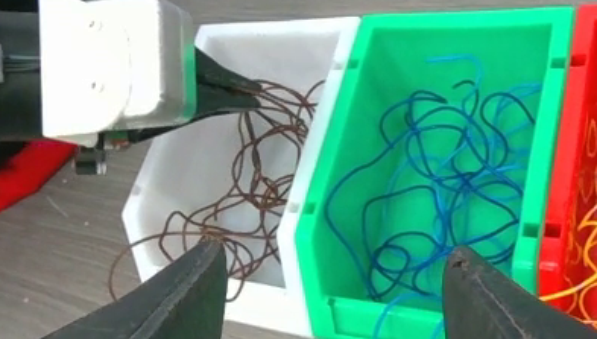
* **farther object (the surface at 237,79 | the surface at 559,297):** The surface at 237,79.
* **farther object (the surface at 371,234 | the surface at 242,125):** The surface at 242,125.
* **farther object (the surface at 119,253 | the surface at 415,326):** The surface at 119,253.
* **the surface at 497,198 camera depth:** 36.6 cm.
